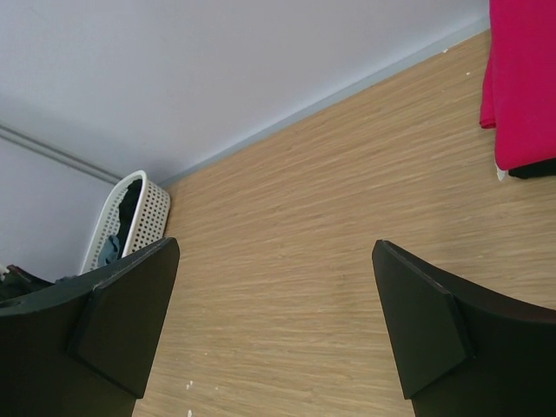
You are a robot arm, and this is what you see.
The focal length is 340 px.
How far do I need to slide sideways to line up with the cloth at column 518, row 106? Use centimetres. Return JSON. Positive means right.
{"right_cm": 20.3}
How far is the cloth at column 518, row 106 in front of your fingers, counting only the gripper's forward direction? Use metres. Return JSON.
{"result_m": 0.166}
